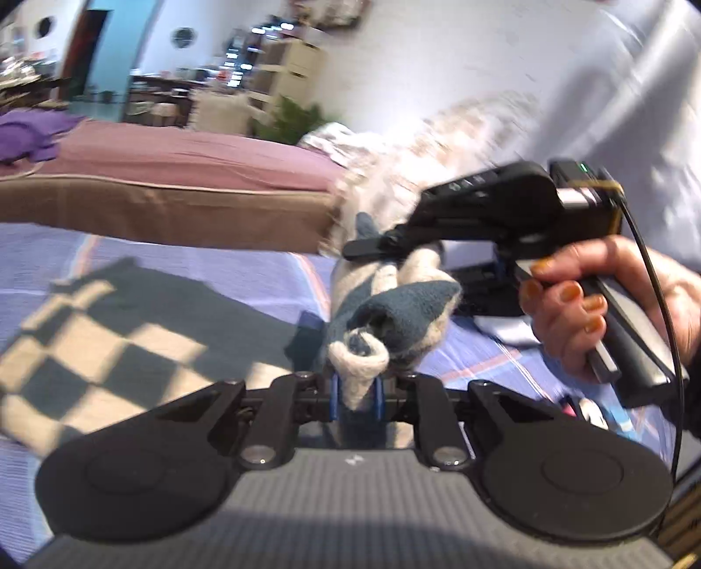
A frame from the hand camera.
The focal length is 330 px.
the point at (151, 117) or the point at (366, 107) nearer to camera The point at (366, 107)
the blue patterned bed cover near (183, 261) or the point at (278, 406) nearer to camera The point at (278, 406)
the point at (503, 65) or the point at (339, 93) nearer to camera The point at (503, 65)
